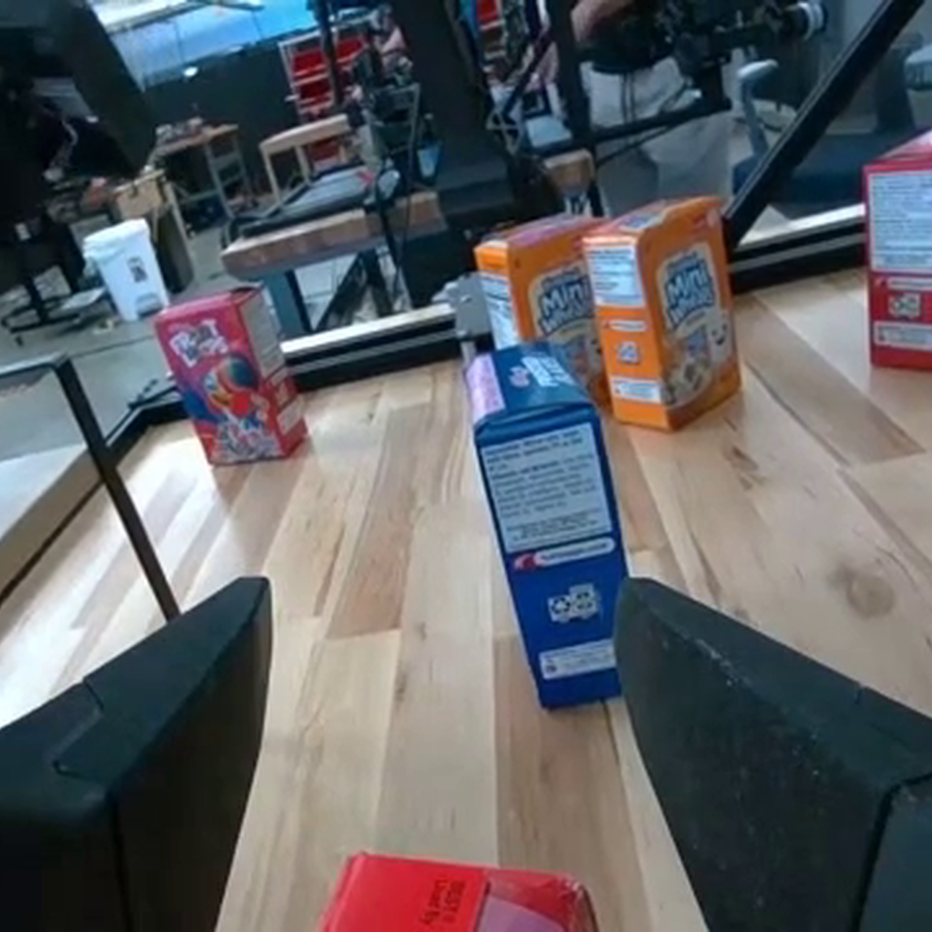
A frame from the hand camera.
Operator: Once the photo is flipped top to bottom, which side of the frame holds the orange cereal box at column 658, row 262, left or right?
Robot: right
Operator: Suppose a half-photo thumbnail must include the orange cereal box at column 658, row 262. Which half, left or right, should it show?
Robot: right
